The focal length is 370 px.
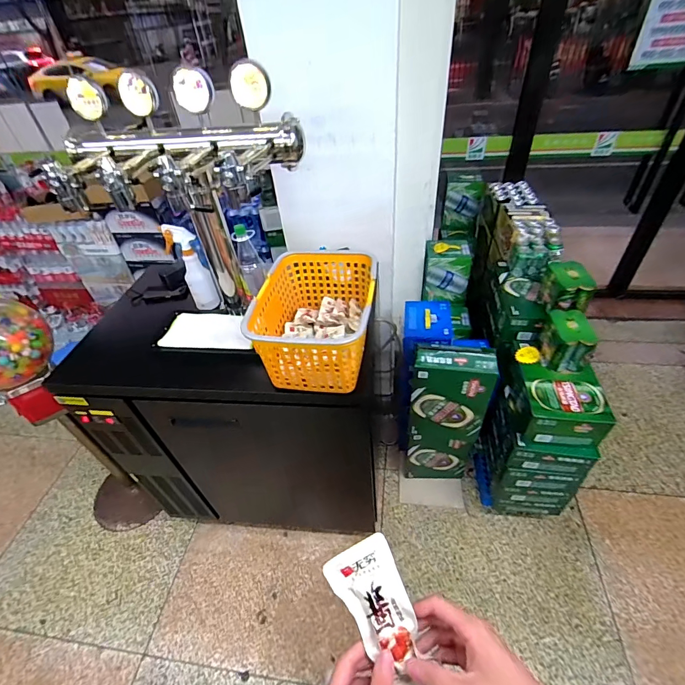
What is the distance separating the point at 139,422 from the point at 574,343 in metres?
1.383

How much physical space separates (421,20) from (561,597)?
2062mm

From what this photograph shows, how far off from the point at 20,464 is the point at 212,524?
3.846 feet

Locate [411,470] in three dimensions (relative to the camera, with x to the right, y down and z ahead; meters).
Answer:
(0.331, 0.618, 1.778)

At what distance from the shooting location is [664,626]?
1.285 metres

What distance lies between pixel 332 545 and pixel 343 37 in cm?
178.2

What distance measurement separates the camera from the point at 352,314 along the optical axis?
102.3cm

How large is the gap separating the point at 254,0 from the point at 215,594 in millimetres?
1954

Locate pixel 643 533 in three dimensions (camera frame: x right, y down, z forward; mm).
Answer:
(1238, 785, 1515)

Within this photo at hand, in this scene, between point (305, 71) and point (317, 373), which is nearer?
point (317, 373)

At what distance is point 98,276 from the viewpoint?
2.254 metres

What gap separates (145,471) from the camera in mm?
1340

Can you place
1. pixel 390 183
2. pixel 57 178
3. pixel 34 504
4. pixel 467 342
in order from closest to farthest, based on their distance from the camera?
pixel 57 178 → pixel 390 183 → pixel 467 342 → pixel 34 504

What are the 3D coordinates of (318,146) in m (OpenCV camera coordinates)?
(-0.075, -0.614, 1.158)

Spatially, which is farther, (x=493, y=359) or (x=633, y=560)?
(x=633, y=560)

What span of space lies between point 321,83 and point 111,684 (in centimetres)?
206.9

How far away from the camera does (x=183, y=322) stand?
3.698 feet

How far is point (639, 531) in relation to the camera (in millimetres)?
1522

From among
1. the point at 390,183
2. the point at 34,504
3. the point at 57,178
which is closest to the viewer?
the point at 57,178

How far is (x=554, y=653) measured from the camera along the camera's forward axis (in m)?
1.263

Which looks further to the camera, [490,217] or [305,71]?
[490,217]

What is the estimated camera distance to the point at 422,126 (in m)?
1.376

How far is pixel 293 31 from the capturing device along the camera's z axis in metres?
0.985
